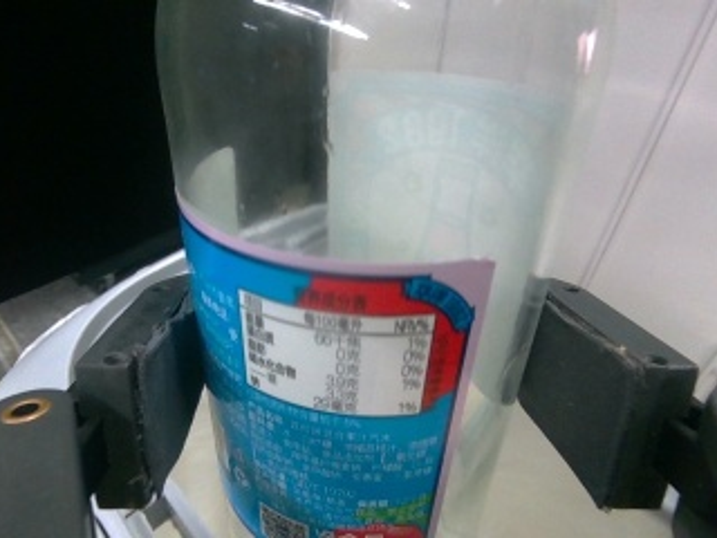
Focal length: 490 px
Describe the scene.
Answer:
A clear bottle with a blue and red label stands between two black gripper jaws. A pale, printed shape shows through the bottle, and a white curved rim is visible behind it. The background is dark on the left and light on the right.
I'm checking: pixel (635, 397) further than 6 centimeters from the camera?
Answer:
Yes
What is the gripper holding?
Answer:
It has a clear, labelled bottle between its jaws.
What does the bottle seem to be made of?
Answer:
Clear plastic
